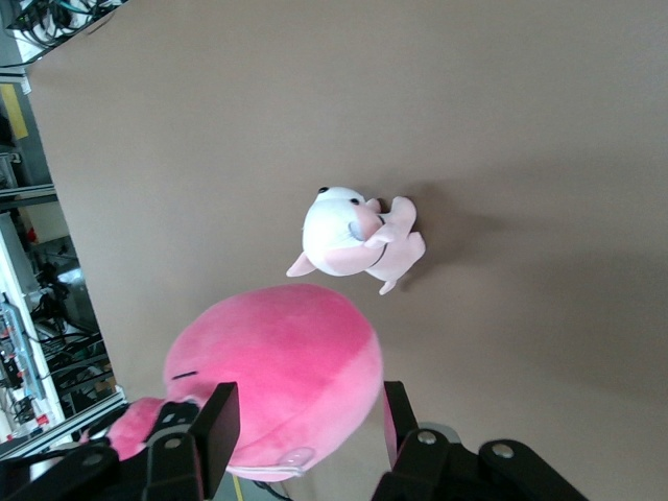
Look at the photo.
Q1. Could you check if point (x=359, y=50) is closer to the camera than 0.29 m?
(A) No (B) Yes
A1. (A)

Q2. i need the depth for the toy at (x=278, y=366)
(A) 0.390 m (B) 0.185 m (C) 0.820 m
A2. (B)

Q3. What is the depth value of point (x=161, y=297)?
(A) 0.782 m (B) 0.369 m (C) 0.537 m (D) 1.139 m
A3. (D)

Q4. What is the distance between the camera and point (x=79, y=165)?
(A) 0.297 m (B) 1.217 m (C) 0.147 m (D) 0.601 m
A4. (B)

